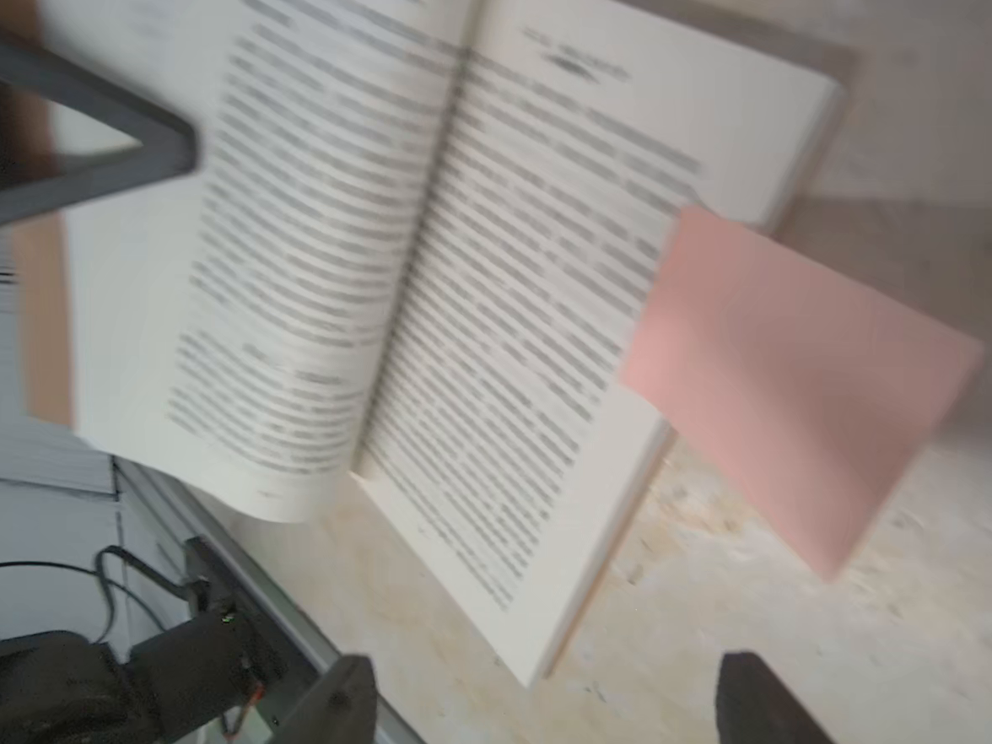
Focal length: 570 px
If x runs from the photo's left edge rightward, is the printed page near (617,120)'s x minus the book's x positive?

yes

In a horizontally flipped, selfie-style version of this photo, is the pink sticky note on the left or right?

left

In a camera frame with z pointing forward, is the z-offset from the pink sticky note to the book negative or positive?

positive

Gripper shoves the pink sticky note sideways, camera view: which way does it go, left or right?

right

If an ultrasonic sensor beside the lens pinged both, which echo would return last: the pink sticky note or the book?

the book

If something is placed just left of the printed page in the picture, is it on the side of the printed page that faces the book?

yes

